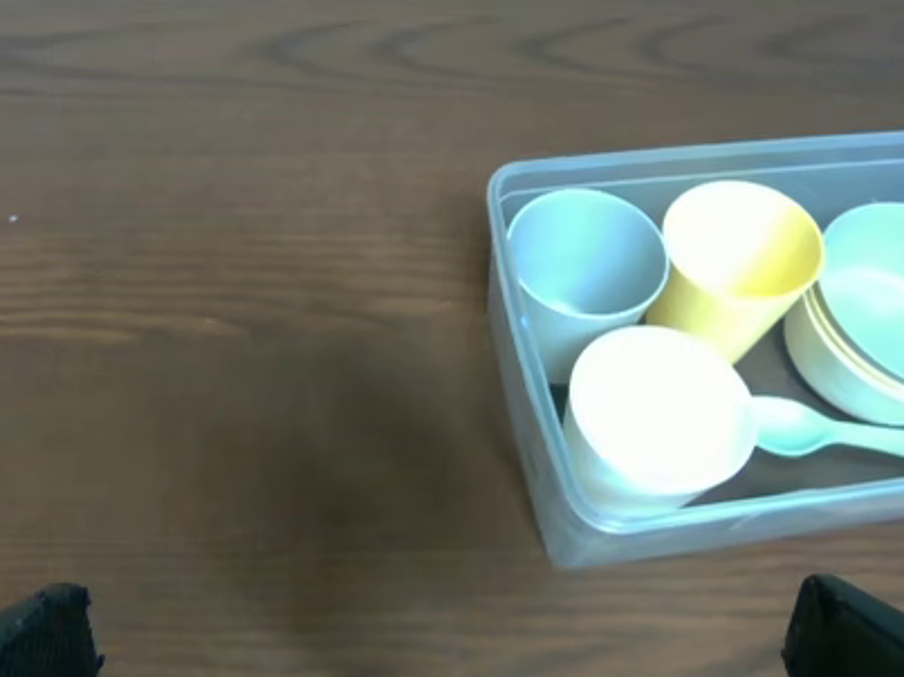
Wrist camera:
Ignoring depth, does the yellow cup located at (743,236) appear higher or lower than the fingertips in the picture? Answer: Higher
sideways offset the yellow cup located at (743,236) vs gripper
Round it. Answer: Right: 6 inches
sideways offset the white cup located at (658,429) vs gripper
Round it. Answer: Right: 4 inches
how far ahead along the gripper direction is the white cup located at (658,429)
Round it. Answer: About 7 inches
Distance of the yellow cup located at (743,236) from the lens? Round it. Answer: About 15 inches
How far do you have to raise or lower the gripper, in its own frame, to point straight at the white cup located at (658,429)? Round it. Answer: Down: 3 inches
